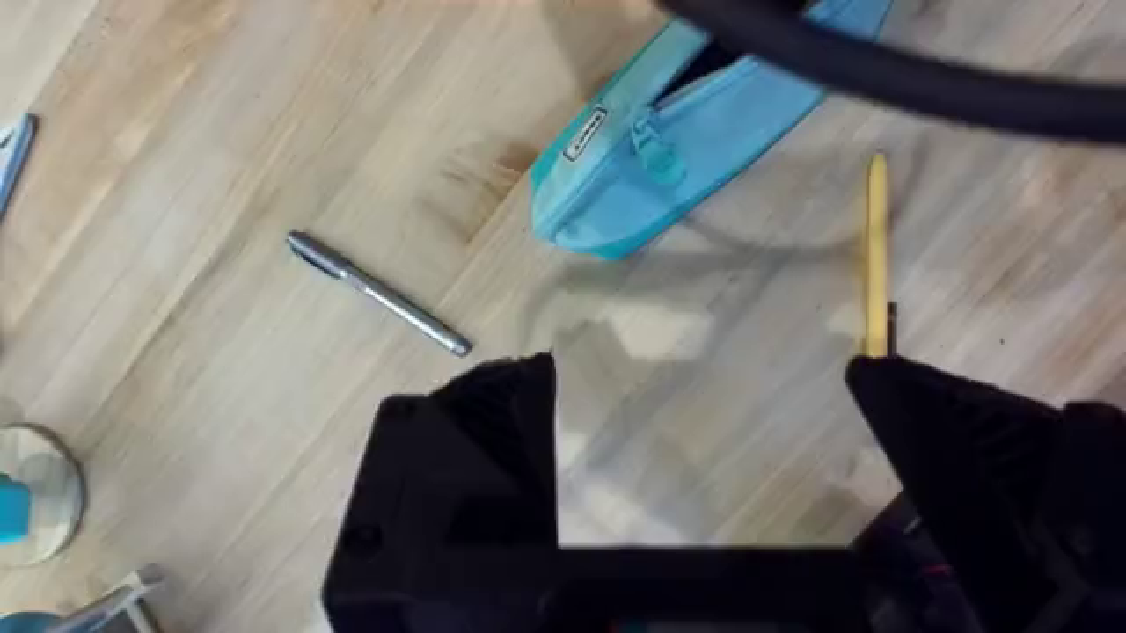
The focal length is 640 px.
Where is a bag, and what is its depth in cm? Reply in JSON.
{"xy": [685, 130], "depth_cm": 30.5}
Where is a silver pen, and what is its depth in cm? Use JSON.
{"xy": [380, 294], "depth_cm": 41.3}
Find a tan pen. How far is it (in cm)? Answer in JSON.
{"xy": [875, 247], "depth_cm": 35.7}
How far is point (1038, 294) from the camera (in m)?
0.35
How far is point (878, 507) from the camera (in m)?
0.36
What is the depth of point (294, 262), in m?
0.43
